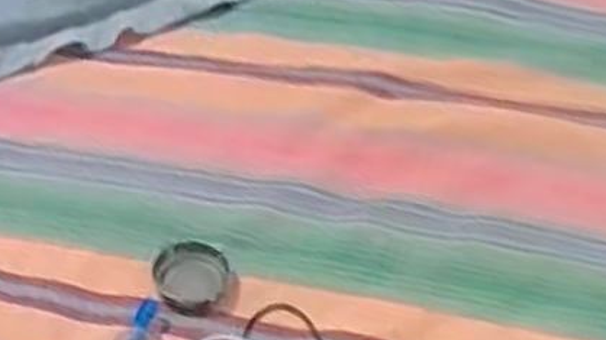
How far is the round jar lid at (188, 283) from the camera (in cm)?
61.7
